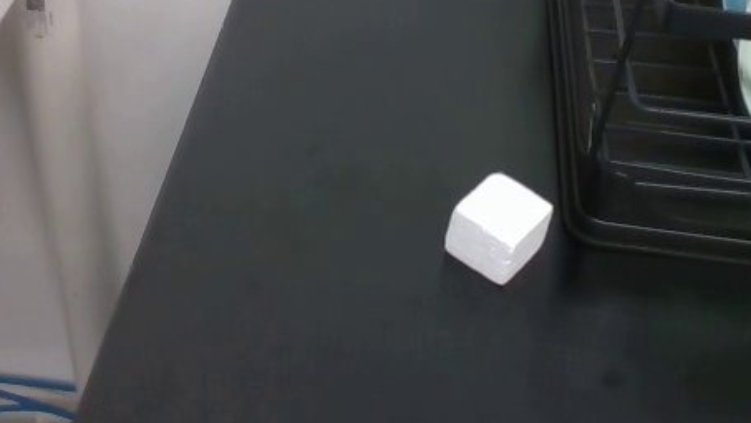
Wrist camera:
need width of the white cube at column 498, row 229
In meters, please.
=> 0.041m
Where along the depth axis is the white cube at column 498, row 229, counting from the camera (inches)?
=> 17.7in
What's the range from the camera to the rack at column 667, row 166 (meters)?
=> 0.526m
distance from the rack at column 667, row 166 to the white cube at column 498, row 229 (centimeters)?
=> 12.2cm
